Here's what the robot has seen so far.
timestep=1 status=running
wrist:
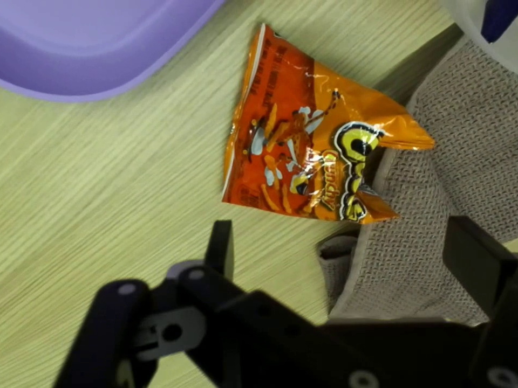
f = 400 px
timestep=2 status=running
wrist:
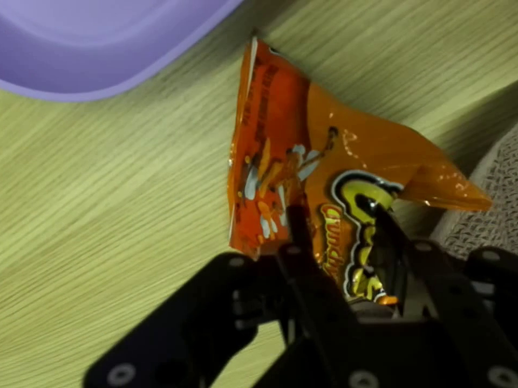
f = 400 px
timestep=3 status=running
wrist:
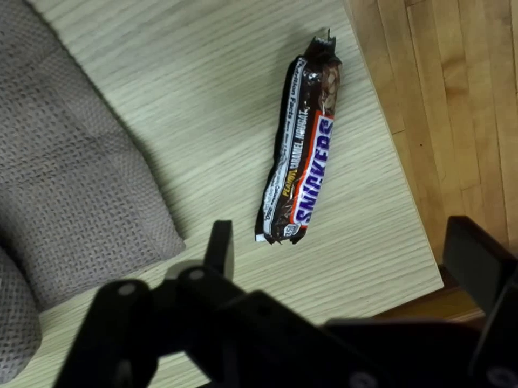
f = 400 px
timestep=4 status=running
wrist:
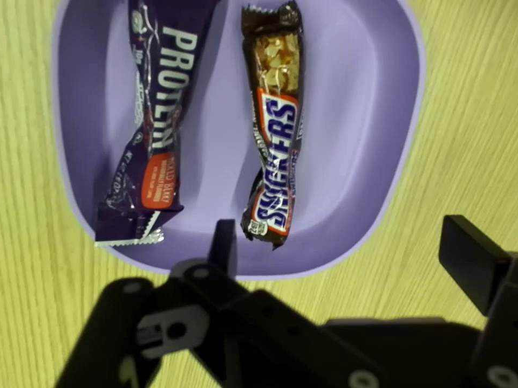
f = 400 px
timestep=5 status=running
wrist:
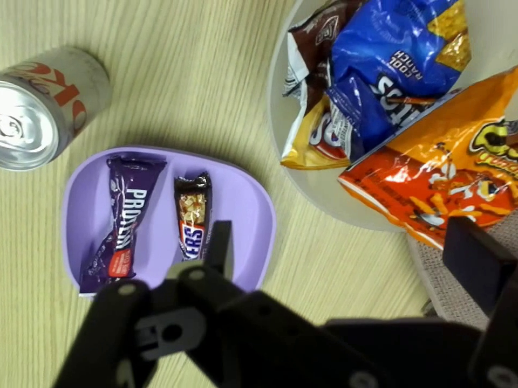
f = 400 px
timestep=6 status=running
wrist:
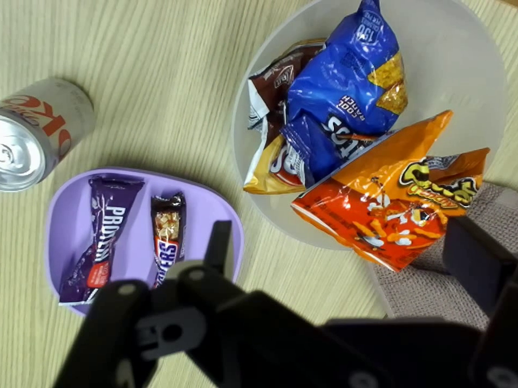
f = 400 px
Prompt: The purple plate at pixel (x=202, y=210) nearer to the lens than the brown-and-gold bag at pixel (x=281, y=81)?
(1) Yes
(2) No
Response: 2

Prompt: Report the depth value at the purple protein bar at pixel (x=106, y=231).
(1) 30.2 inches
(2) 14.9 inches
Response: 2

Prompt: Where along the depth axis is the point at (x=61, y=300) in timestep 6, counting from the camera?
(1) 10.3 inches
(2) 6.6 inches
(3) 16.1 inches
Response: 3

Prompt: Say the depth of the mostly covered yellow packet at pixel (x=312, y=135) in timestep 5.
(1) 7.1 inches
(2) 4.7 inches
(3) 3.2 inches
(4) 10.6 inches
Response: 4

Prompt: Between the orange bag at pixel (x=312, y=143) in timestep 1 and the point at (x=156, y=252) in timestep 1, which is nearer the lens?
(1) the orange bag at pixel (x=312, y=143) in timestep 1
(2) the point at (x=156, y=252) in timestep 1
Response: 1

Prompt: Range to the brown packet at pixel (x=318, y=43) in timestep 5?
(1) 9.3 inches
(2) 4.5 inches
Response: 1

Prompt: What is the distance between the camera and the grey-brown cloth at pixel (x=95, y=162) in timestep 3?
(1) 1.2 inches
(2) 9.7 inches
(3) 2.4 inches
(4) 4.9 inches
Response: 2

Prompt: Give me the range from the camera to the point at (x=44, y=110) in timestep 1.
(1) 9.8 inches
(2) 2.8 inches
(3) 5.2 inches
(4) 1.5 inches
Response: 1

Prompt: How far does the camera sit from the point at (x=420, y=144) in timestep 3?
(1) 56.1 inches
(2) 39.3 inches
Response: 2

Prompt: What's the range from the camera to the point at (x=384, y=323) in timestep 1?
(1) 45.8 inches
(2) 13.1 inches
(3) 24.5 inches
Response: 2

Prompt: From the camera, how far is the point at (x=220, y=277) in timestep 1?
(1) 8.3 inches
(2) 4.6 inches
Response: 2

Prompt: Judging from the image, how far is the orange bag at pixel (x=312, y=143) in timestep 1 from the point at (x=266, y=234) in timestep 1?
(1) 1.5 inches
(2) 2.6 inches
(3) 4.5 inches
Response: 3

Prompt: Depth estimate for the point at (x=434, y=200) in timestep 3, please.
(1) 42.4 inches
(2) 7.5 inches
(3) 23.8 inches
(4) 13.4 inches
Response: 1

